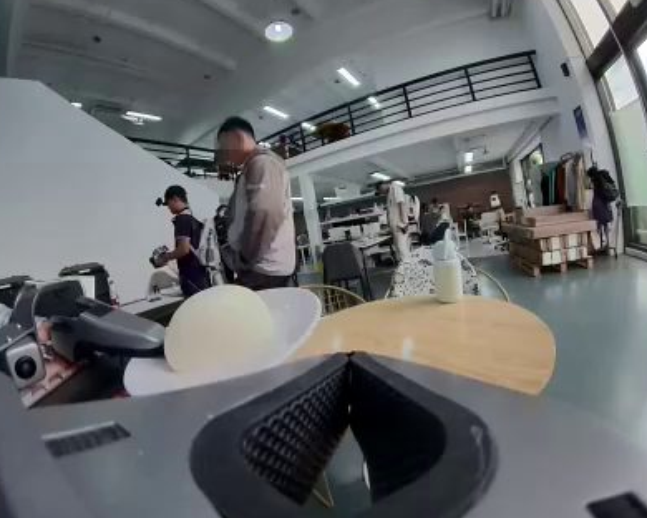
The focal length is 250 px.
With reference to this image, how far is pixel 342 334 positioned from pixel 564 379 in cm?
132.4

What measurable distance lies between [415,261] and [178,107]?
6661 mm

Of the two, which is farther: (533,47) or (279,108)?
(279,108)

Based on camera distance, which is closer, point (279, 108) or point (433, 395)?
point (433, 395)

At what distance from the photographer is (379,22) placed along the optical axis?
3568 millimetres

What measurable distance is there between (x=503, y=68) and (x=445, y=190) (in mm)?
3142

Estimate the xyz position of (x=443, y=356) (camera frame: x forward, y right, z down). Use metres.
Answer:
(0.421, 0.218, 0.184)

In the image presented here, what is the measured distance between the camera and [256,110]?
5.304 meters

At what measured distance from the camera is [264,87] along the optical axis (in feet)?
15.624

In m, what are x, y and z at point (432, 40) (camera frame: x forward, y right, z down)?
(3.535, 2.040, -4.233)

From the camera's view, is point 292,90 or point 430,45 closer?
point 430,45

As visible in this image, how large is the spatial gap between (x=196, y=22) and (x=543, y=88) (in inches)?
253.09

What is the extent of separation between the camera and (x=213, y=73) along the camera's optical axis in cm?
441.4

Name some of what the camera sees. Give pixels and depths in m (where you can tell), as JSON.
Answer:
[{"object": "plate", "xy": [271, 316]}, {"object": "table", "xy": [457, 342], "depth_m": 0.453}]

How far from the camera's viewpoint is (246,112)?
17.565 feet

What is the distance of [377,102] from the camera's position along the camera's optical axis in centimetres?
445.2

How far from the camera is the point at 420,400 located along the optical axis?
0.068 metres

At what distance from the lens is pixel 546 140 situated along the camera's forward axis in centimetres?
325.8
